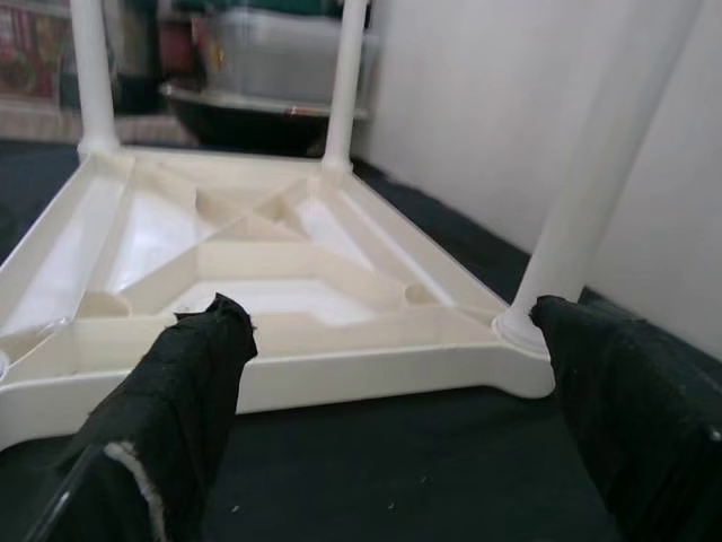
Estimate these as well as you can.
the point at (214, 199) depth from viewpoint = 44.7 cm
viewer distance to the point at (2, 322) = 23.8 cm
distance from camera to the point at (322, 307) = 32.7 cm
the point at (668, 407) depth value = 6.4 cm
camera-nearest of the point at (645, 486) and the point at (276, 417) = The point at (645, 486)
